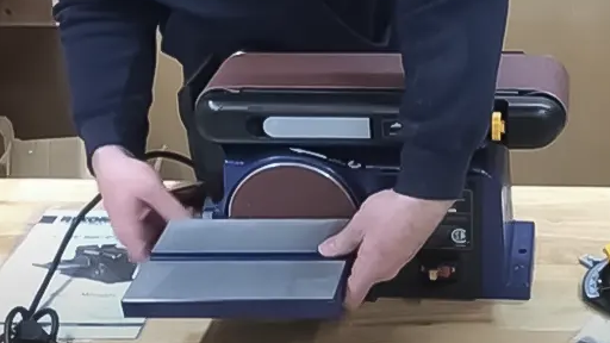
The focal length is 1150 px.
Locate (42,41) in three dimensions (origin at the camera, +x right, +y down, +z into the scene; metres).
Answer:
(-0.45, -0.22, 1.96)

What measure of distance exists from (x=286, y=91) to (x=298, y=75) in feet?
0.07

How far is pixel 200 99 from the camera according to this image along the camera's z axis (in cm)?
79

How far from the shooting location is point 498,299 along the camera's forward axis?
33.0 inches

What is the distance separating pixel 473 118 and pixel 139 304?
9.2 inches

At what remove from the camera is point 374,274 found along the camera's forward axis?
737 mm

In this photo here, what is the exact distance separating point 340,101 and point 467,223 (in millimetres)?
129

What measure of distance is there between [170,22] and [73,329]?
286 millimetres

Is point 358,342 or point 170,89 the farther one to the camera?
point 170,89

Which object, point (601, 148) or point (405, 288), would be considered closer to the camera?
point (405, 288)

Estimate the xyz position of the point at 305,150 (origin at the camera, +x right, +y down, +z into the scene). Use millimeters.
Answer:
(0, -14, 790)

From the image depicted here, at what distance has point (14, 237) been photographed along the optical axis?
970 mm

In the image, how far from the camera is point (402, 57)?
0.74m

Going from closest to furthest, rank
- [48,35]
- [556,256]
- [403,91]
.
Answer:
[403,91]
[556,256]
[48,35]

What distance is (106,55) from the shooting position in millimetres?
952

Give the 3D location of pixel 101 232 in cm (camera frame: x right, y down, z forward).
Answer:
(-17, 5, 96)

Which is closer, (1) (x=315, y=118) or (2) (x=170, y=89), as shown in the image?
(1) (x=315, y=118)

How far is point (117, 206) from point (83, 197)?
184 millimetres

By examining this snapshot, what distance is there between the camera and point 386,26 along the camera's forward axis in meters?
1.00

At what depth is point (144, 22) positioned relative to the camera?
0.99 m

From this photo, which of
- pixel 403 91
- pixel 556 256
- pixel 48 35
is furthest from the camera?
pixel 48 35

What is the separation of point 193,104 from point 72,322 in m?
0.20

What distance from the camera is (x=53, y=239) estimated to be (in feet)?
3.15
